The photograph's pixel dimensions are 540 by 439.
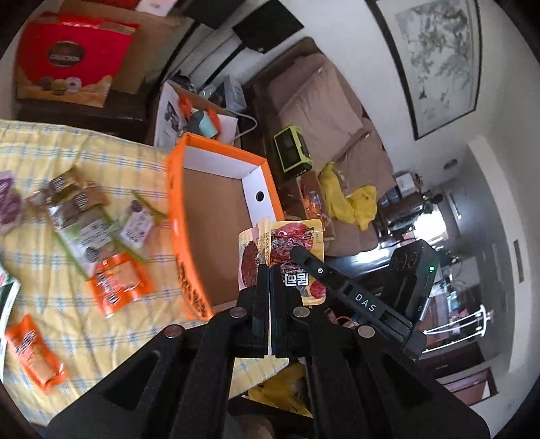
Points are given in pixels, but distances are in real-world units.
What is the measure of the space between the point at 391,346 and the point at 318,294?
0.541ft

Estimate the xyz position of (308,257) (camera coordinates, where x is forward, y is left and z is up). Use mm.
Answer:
(213, -43, -41)

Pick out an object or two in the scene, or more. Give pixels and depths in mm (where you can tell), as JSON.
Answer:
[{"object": "yellow checked tabletop", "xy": [44, 145]}, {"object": "orange box", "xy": [176, 203], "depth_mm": 238}, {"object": "yellow packet", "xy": [248, 260]}]

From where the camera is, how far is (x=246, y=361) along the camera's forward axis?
0.272 m

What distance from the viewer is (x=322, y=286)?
0.704 feet

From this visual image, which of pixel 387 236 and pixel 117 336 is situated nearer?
pixel 117 336

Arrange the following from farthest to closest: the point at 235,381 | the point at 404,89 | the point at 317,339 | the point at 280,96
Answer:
the point at 404,89
the point at 280,96
the point at 235,381
the point at 317,339

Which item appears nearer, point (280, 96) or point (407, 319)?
point (407, 319)

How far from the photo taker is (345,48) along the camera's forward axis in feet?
2.525

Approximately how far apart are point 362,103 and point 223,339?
5.077 ft

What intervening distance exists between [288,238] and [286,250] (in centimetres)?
1.4

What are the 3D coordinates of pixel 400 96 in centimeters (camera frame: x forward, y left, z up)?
(112.0, -98.6, 90.7)

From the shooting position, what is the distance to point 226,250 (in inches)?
13.29

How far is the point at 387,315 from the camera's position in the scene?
142 mm

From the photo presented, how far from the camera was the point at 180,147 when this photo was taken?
0.833ft

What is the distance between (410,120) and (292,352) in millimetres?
2059

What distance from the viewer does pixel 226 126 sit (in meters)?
0.730

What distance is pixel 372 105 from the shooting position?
3.950 ft
